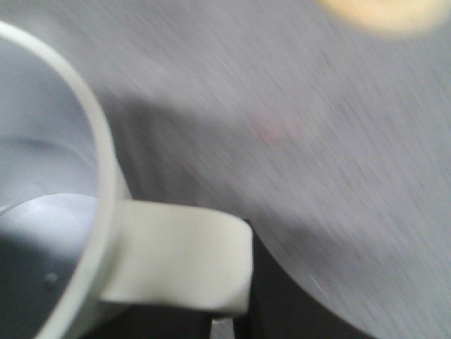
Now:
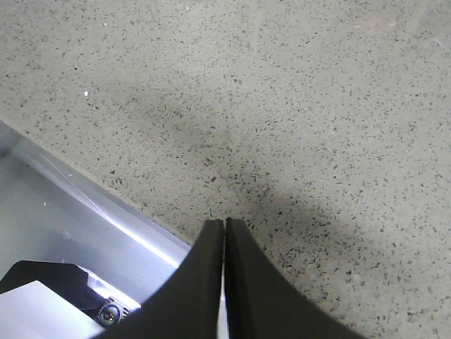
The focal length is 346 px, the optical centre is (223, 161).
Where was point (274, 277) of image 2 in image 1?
on the gripper
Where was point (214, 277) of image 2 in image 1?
on the gripper
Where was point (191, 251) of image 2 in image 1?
on the gripper
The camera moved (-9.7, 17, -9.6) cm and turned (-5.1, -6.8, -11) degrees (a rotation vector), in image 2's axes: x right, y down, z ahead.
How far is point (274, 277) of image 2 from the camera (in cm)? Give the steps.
Same point in image 1: it moves with the camera, so can't triangulate
Estimated depth ≈ 7.9 cm
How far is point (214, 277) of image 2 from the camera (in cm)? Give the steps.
Same point in image 1: it moves with the camera, so can't triangulate
Estimated depth ≈ 7.9 cm
